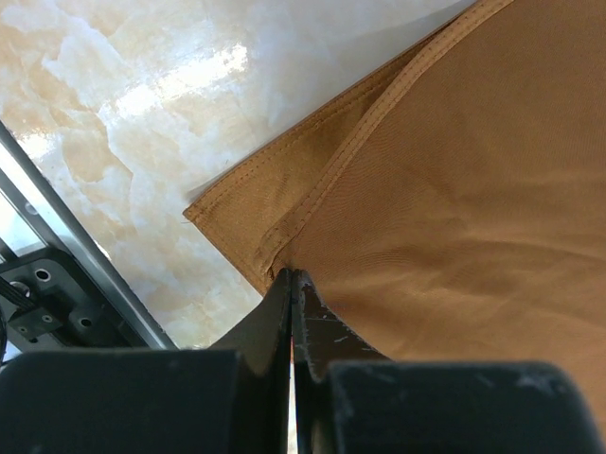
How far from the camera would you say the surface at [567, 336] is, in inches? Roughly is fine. 10 in
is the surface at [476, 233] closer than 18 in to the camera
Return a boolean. True
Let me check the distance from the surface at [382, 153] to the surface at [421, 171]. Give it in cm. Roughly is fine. 2 cm
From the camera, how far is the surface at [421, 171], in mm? 198 mm
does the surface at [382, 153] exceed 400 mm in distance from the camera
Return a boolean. False
